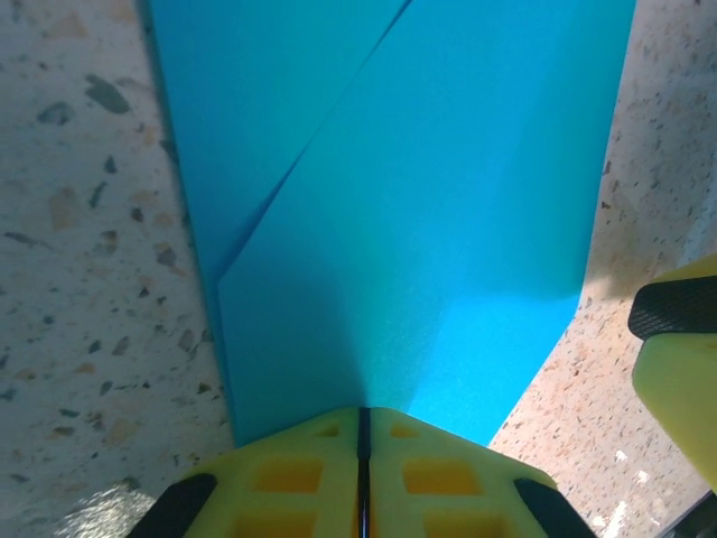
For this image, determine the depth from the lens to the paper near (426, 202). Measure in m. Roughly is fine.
0.08
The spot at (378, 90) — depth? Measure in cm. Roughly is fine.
7
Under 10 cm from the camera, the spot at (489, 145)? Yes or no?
yes
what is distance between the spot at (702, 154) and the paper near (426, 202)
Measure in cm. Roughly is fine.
10
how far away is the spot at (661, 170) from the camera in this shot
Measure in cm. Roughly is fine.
12
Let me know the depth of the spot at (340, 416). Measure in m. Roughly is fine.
0.08
